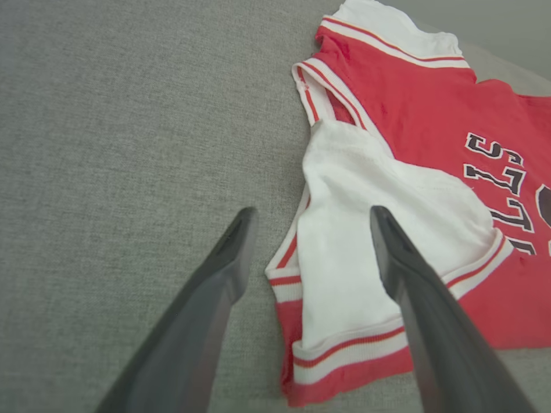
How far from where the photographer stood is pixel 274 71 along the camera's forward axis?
0.202m

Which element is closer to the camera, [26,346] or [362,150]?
[26,346]

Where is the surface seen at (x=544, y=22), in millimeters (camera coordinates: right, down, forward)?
(529, -362, 472)

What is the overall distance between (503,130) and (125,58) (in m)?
0.316

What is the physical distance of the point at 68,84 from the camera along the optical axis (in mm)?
160

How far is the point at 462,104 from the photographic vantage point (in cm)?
24.1

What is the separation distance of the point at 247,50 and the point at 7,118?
0.145 metres

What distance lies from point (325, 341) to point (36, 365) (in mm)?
116

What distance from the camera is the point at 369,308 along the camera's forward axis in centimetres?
13.8

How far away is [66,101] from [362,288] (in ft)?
0.602

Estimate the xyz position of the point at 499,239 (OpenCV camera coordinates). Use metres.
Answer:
(0.143, 0.021, 0.166)

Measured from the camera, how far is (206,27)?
0.204 metres

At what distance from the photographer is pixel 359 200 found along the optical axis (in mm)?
161

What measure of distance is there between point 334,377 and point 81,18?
9.82 inches

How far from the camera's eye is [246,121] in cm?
17.8

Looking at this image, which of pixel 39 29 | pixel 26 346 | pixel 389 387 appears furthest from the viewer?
pixel 39 29

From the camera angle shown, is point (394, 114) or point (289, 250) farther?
point (394, 114)

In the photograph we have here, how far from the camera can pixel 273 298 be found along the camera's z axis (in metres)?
0.145

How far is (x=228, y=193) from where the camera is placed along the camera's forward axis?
15.8 centimetres

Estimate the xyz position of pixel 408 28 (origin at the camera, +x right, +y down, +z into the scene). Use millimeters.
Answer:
(137, -185, 271)

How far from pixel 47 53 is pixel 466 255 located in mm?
274

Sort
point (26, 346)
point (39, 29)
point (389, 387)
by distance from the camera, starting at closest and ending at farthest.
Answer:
point (26, 346)
point (389, 387)
point (39, 29)

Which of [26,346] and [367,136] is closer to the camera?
[26,346]
